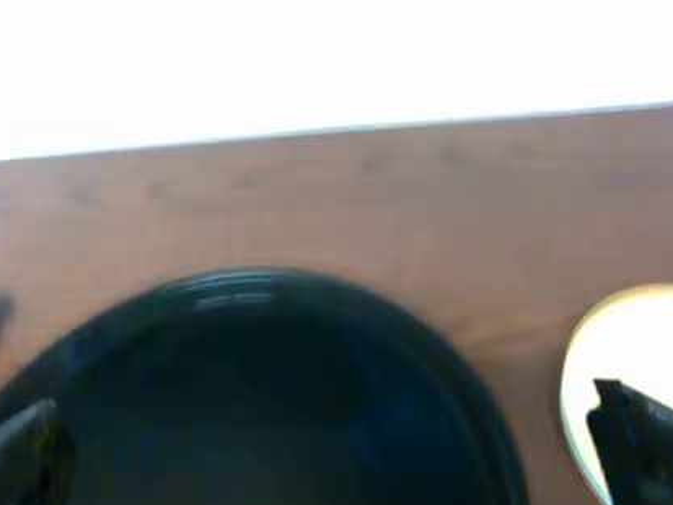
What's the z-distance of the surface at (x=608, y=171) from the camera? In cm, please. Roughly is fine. 54 cm
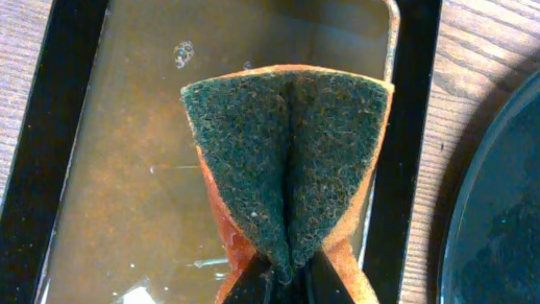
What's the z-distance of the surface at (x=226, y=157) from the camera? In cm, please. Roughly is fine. 9 cm
